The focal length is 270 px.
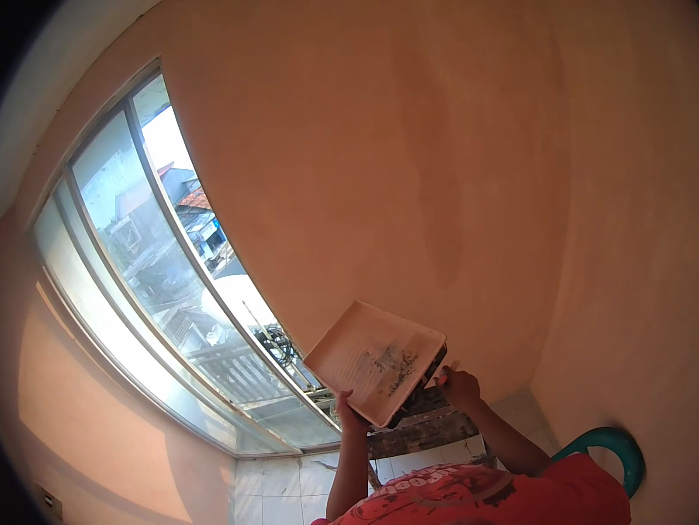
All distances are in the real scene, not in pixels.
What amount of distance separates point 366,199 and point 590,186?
0.869 meters

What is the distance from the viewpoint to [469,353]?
4.439ft

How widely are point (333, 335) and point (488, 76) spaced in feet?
3.222

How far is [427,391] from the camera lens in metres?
0.624

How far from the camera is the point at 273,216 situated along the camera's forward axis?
80.2 cm

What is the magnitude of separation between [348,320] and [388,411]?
0.309 metres

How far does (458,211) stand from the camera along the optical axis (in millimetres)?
861

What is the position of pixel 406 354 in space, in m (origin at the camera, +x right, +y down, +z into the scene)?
(0.150, 0.252, 0.691)

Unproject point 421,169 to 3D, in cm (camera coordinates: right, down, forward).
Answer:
(21.9, -29.1, 77.9)

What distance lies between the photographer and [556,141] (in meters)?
0.703

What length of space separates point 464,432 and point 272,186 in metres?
0.840

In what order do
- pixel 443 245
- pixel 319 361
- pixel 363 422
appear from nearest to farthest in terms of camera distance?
pixel 363 422, pixel 319 361, pixel 443 245

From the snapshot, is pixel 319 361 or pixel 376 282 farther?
pixel 376 282

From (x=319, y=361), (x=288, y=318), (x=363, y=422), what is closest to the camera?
(x=363, y=422)

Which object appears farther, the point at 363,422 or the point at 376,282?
the point at 376,282

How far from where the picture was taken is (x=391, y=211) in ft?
2.781

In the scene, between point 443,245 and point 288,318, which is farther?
point 288,318

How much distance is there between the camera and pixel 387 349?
0.717m

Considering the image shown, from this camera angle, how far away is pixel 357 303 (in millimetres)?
853

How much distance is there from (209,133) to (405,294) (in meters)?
0.911

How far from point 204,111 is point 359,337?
823mm

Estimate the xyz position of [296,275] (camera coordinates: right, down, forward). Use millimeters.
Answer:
(-187, 44, 940)

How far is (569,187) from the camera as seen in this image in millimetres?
770
